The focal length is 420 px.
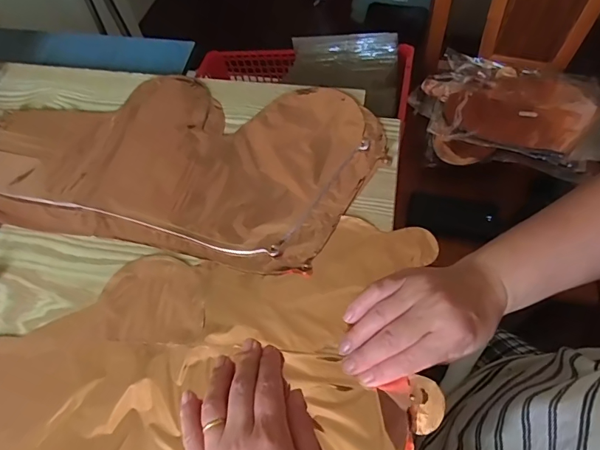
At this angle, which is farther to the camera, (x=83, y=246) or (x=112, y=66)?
(x=112, y=66)

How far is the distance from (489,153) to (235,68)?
0.59 m

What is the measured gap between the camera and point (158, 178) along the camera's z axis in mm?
443

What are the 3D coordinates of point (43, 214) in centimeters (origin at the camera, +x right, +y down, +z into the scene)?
(-25.9, -1.1, 43.6)

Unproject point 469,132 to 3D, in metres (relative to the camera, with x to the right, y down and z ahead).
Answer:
(0.309, -0.169, 0.765)

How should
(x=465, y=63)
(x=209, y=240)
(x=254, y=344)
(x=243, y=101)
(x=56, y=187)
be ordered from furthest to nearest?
(x=465, y=63) > (x=243, y=101) > (x=56, y=187) > (x=209, y=240) > (x=254, y=344)

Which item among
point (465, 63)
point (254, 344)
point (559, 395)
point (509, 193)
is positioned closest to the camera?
point (559, 395)

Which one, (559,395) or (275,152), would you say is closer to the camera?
(559,395)

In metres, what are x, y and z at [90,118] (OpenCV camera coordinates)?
(-0.240, -0.122, 0.493)

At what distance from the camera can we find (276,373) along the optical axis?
31.7 cm

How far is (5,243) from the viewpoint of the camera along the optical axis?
424 mm

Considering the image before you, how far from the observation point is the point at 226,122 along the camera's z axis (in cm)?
48.7

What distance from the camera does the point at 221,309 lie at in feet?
1.22

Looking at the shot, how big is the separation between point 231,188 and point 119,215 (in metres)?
0.12

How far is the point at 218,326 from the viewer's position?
36.6cm

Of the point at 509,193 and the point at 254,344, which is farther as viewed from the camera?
the point at 509,193

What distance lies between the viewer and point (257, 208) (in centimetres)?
41.8

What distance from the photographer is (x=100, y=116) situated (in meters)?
0.49

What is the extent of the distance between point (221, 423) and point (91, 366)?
133mm

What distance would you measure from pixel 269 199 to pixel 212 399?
0.632 ft

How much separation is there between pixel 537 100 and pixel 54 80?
32.79 inches

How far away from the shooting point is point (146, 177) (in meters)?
0.45

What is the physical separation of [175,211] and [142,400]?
176 mm
